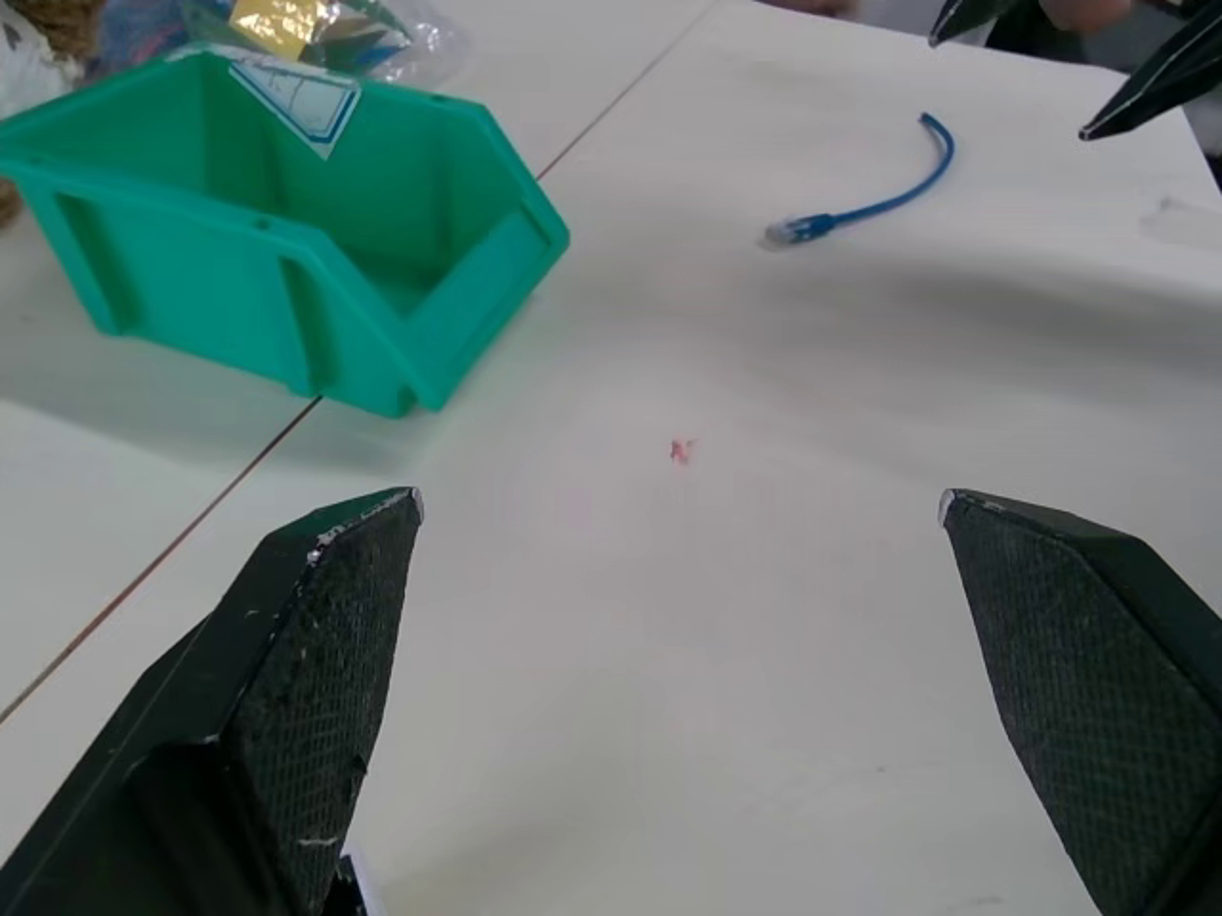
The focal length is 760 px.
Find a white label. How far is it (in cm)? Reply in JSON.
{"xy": [308, 94], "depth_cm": 29.7}
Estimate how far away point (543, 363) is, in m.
0.300
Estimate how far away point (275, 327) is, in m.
0.250
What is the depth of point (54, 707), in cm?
19.2
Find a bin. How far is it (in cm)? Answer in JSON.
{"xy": [287, 266], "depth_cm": 22.7}
